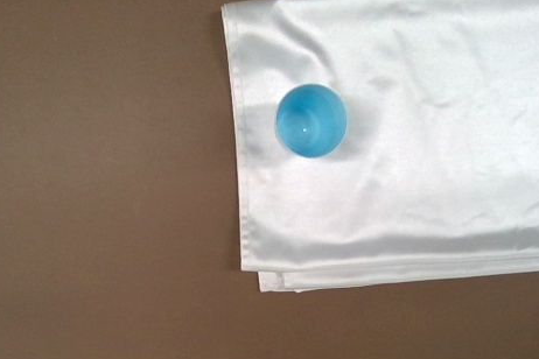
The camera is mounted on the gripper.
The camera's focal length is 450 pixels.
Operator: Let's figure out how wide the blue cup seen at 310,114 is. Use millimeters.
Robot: My estimate is 74 millimeters.
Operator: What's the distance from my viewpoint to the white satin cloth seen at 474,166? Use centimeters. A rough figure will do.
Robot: It's 55 centimeters away.
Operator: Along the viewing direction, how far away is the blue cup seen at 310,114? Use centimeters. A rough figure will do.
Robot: Maybe 45 centimeters.
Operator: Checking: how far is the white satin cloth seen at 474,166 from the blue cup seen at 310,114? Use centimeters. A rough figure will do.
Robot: They're about 24 centimeters apart.
